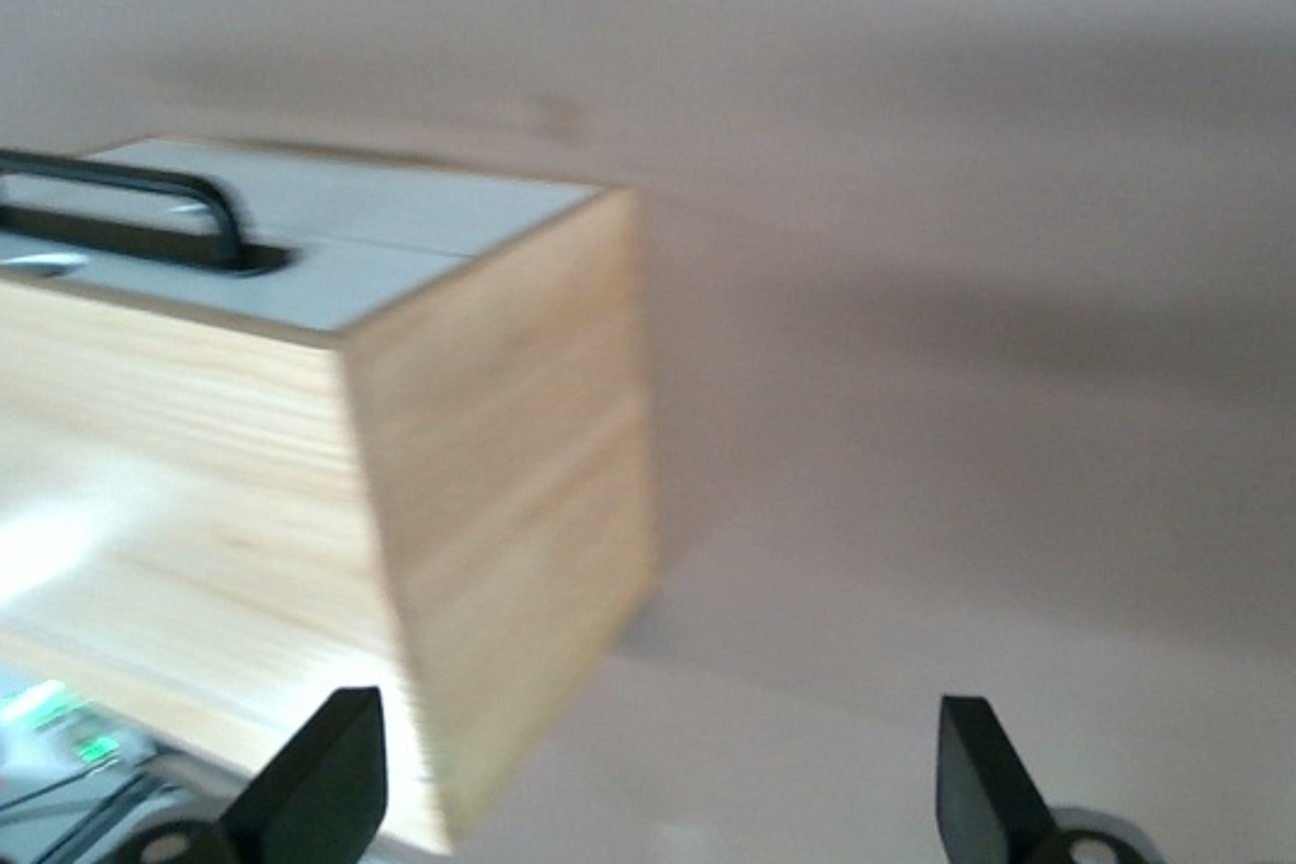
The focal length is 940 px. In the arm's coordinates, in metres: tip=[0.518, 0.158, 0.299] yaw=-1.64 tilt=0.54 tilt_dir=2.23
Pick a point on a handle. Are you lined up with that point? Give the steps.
Handle: pixel (226, 251)
Spot straight below the gripper: (974, 225)
Error right in the image ≈ -0.260 m
Error up in the image ≈ 0.007 m (measured in the arm's xy plane; from this camera angle, the point appears below the landing spot)
Image right, in the arm's axes = (cos(yaw), sin(yaw)) = (cos(-1.64), sin(-1.64)) = (-0.069, -0.998)
Image up, in the arm's axes = (-sin(yaw), cos(yaw)) = (0.998, -0.069)
Move = error right * image right + error up * image up = -0.260 * (-0.069, -0.998) + 0.007 * (0.998, -0.069) = (0.025, 0.259) m
Goal = tip + move = (0.518, 0.158) + (0.025, 0.259) = (0.543, 0.417) m
Length of the move = sqrt(0.025^2 + 0.259^2) = 0.260 m
Lined up (within 0.02 m)? 0.260 >= 0.02, so no
